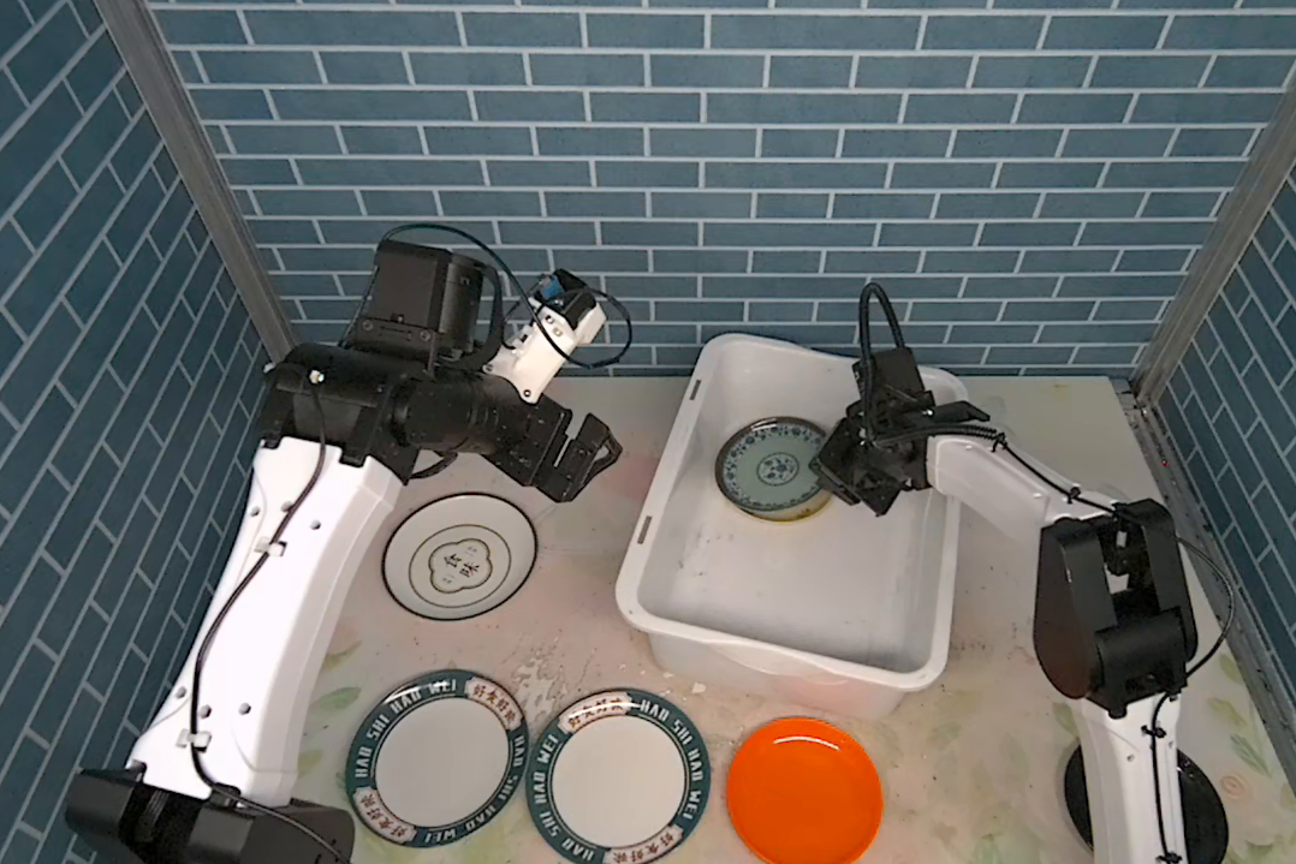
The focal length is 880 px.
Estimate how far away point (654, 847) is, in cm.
82.9
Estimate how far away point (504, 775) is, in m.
0.87
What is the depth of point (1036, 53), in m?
0.92
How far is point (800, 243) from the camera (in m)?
1.10
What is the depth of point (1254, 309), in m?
1.06
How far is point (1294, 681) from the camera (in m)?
0.99
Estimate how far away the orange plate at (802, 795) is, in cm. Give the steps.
Edge pixels: (725, 795), (880, 795)
Real size ≈ 15.3 cm
Size in pixels = 880 − 725 = 155 px
Distance from the camera = focal length × real size ÷ size in pixels = 880 × 15.3 ÷ 155 = 86.9 cm
